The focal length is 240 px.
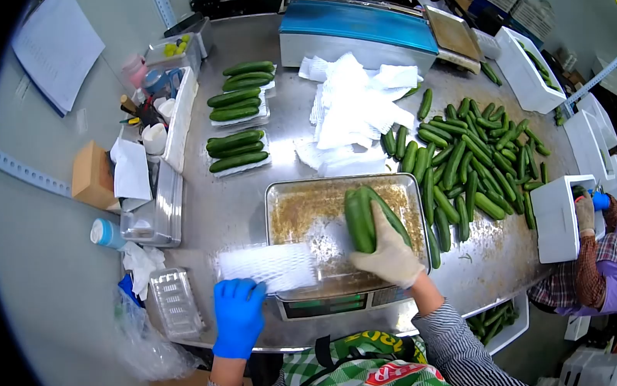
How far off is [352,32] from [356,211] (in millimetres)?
536

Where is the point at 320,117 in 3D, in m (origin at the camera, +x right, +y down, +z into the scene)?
(0.030, -0.211, 0.642)

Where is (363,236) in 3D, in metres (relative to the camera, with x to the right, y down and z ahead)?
(0.085, 0.069, 0.361)

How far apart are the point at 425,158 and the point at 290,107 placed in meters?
0.426

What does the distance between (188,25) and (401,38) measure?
2.692 feet

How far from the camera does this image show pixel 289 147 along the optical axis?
0.639 metres

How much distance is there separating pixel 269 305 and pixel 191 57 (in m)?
0.773

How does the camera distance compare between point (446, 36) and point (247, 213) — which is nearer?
point (247, 213)

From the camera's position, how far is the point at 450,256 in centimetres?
56.0

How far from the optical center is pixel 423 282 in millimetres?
323

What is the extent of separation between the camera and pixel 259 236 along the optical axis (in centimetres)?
56.9

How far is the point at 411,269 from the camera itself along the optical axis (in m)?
0.337

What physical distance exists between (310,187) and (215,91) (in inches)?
22.19

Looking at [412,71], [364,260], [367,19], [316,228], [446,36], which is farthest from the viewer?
[446,36]

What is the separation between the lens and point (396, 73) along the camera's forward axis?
24.83 inches

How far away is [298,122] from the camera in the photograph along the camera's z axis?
2.192 feet

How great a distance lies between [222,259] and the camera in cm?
38.9

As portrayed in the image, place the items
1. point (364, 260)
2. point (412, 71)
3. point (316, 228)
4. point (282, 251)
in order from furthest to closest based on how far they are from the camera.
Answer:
point (412, 71) → point (316, 228) → point (282, 251) → point (364, 260)

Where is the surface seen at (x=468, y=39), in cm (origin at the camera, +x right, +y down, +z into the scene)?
(69.1, -68.9, 70.2)

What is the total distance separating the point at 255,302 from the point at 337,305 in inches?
8.66

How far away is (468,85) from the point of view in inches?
30.31

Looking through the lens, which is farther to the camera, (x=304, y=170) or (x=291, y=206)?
(x=304, y=170)

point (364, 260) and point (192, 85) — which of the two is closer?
point (364, 260)
